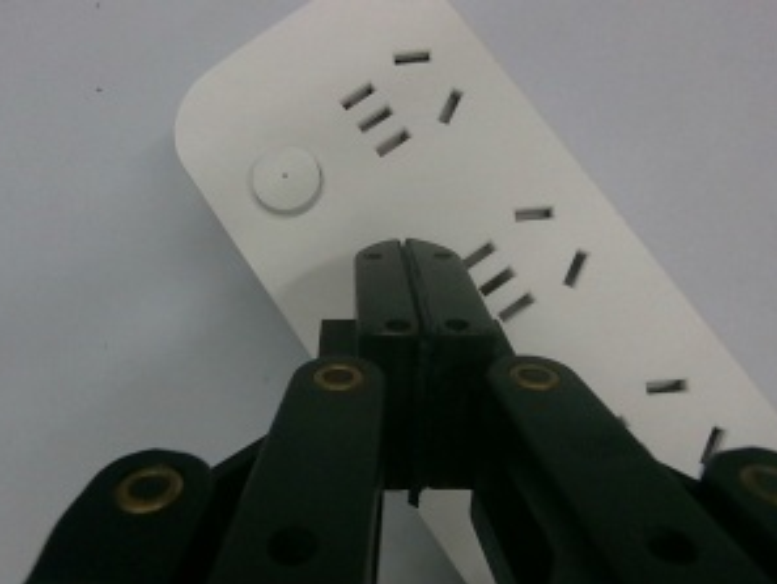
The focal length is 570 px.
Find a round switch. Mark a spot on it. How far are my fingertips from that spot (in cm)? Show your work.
Where the fingertips would meet: at (386, 289), depth ≈ 10.8 cm
Round switch: at (286, 176), depth ≈ 11.6 cm
Ahead = object depth - fingertip depth = 11.6 - 10.8 = 0.8 cm
Right of the fingertips ≈ -2.0 cm
Down from the fingertips ≈ -2.4 cm
Straight-line distance = √(ahead² + right² + down²) = √(0.8² + (-2.0)² + (-2.4)²) = 3.2 cm
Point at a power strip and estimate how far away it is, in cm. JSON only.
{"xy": [362, 137], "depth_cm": 11.9}
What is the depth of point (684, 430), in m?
0.108
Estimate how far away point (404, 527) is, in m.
0.136
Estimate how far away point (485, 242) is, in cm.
11.4
